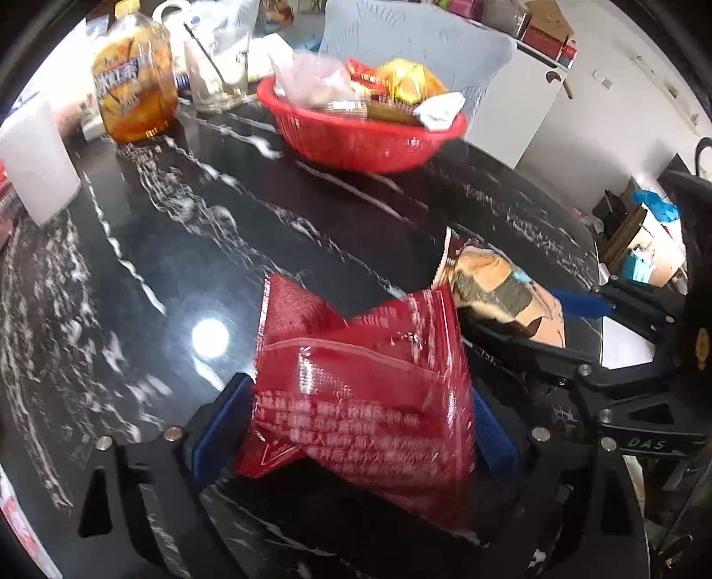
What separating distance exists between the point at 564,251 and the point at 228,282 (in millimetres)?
288

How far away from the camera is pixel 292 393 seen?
9.3 centimetres

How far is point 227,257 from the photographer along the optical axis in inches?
5.74

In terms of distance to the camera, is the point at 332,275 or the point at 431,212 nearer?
the point at 332,275

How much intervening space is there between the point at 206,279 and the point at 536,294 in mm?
192

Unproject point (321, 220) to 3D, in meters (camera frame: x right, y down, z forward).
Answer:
(-0.022, -0.052, 0.170)

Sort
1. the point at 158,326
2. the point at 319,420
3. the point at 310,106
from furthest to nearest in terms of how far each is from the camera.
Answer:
the point at 310,106, the point at 158,326, the point at 319,420

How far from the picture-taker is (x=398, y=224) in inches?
7.04

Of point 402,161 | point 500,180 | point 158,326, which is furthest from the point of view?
point 500,180

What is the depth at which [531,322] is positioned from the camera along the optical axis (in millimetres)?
123

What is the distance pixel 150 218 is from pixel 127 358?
0.105m

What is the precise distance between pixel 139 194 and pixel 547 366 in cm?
30.3

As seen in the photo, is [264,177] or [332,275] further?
[264,177]

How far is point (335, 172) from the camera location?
0.650 ft

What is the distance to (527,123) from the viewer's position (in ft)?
3.302

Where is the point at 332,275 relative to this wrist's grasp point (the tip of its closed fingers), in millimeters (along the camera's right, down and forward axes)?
(-12, -49, 20)

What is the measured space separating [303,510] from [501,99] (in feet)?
5.443

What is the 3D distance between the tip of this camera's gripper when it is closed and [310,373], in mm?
40

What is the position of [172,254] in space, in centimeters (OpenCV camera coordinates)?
(-11.3, -2.9, 14.1)

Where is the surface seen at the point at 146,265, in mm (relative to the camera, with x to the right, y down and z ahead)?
(-131, -22, 134)

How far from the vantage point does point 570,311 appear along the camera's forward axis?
0.140 metres

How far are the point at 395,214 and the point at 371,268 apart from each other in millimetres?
53

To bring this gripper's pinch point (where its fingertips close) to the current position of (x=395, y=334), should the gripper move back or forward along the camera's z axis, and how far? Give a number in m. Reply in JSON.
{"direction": "back", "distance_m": 0.031}

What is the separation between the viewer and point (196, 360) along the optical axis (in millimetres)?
115

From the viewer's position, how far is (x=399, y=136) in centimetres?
14.3

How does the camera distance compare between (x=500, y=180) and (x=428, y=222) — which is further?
(x=500, y=180)

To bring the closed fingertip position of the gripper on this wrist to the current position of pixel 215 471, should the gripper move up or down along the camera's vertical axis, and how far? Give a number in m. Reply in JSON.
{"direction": "down", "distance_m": 0.018}
